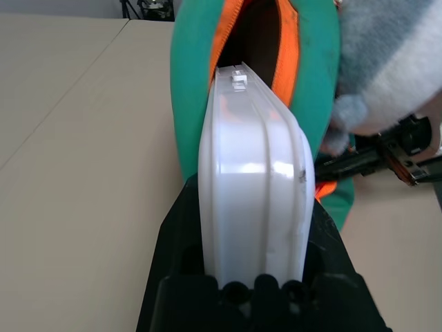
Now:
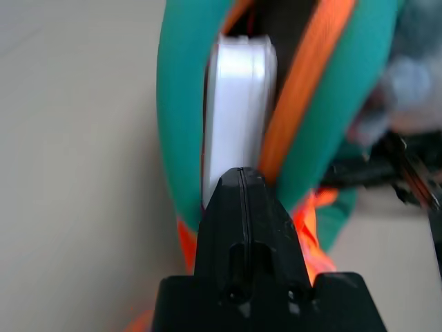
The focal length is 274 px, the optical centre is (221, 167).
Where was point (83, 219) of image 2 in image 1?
[126, 246]
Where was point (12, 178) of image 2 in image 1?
[63, 221]
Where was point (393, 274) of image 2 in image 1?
[410, 248]
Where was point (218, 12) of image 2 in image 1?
[197, 82]
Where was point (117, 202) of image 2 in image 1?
[151, 226]
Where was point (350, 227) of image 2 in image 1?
[362, 211]
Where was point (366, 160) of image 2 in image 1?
[352, 150]
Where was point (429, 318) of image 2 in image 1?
out of view
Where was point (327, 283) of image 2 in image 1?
on the gripper
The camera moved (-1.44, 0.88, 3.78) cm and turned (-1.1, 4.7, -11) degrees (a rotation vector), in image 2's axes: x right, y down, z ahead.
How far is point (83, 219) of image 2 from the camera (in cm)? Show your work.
Same point in image 1: (126, 246)
Lens distortion: small
Corrected for the turn = (126, 246) rotated by (1.1, -4.7, 11) degrees = (87, 221)
Shift in x = 87 − 83 = 4 px, too small to triangulate
Depth by eye ≈ 26.1 cm
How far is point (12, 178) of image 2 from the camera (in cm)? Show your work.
Same point in image 1: (63, 221)
Lens distortion: small
Corrected for the turn = (63, 221) rotated by (1.1, -4.7, 11) degrees = (25, 183)
Shift in x = 25 − 12 = 13 px
Pixels from centre = 25 − 221 = -196 px
Depth = (focal length × move right − pixels from centre × move ahead) / shift = (274 × (-1.44) − (-196) × 3.78) / 13 = (-394.56 − (-740.88)) / 13 = 346.32 / 13 = 26.6 cm
